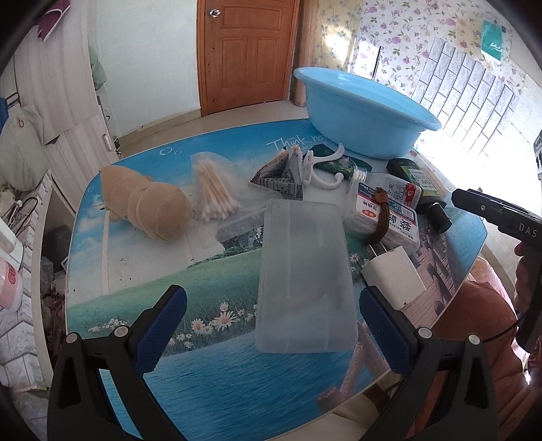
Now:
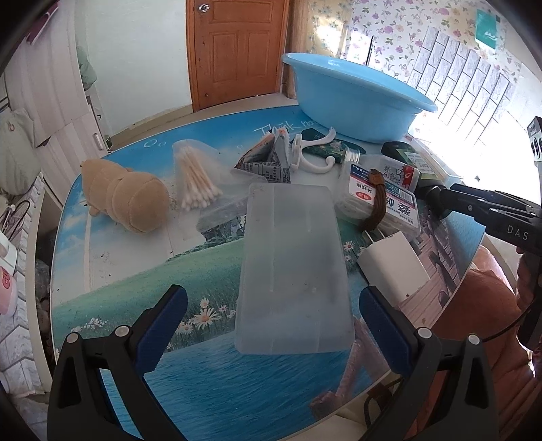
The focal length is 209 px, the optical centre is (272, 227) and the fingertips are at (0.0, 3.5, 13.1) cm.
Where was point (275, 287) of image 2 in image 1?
[291, 294]
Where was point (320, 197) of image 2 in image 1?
[330, 213]
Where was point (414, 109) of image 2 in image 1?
[418, 128]
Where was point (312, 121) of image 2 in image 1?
[322, 135]
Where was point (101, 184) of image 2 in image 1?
[122, 192]
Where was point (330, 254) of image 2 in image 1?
[338, 265]
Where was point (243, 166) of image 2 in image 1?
[259, 181]
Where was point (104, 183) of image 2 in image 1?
[126, 191]
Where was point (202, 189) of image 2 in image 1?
[221, 201]
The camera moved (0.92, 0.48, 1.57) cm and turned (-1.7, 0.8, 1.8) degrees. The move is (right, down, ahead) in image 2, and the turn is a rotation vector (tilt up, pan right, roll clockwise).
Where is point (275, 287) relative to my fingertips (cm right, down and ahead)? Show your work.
In image 1: (291, 294)
Lens distortion: too large to triangulate
Depth by eye ≈ 10.1 cm
Right of the camera = (x − centre x) × depth / focal length = (275 − 272) × 10.1 / 209 = 0.1 cm
Down from the camera = (y − centre y) × depth / focal length = (287 − 227) × 10.1 / 209 = 2.9 cm
Offset = (right, down, depth) − fingertips = (0.1, 2.9, 10.1) − (0.0, 3.5, 13.1) = (0.1, -0.6, -3.0) cm
Would the fingertips close on that exact spot? maybe
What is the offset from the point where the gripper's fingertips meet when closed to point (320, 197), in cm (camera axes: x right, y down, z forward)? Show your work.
In image 1: (330, 213)
Lens distortion: small
With the camera's turn undone = (330, 213) rotated by (1.7, -0.8, -1.8) degrees = (326, 205)
Parallax in y = 205 − 197 = 8 px, too small to triangulate
Depth by eye ≈ 13.7 cm
Right of the camera = (x − centre x) × depth / focal length = (320 − 272) × 13.7 / 209 = 3.1 cm
Down from the camera = (y − centre y) × depth / focal length = (197 − 227) × 13.7 / 209 = -2.0 cm
Offset = (right, down, depth) − fingertips = (3.1, -2.0, 13.7) − (0.0, 3.5, 13.1) = (3.1, -5.5, 0.6) cm
Would the fingertips close on that exact spot? no
